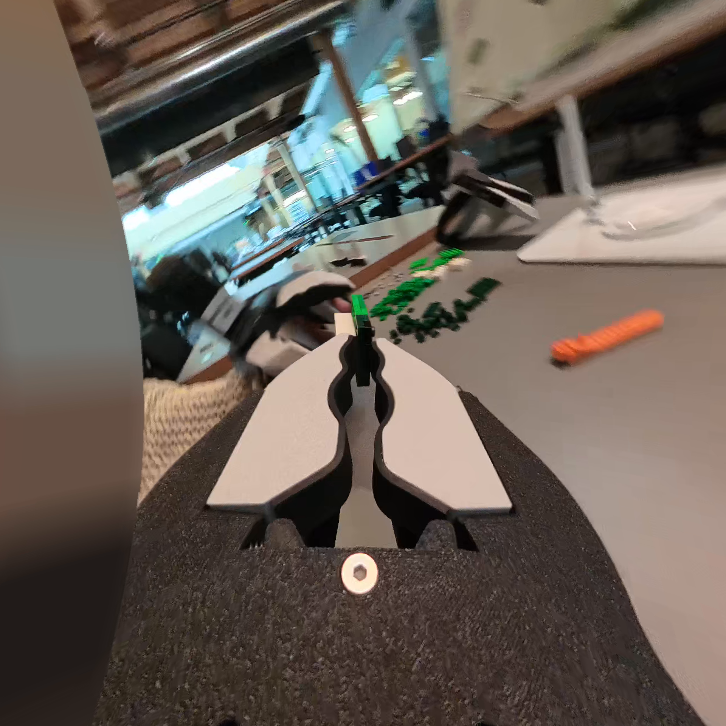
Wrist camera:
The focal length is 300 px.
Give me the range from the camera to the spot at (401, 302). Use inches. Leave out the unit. 18.1
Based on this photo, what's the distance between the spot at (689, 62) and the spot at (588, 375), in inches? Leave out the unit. 65.6
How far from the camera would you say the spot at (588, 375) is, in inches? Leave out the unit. 8.1
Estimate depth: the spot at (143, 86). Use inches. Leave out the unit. 136.6
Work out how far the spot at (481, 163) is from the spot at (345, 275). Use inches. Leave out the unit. 188.5
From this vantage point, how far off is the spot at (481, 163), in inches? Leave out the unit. 168.9
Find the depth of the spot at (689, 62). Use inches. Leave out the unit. 41.5
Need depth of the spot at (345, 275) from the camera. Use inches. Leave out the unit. 26.2
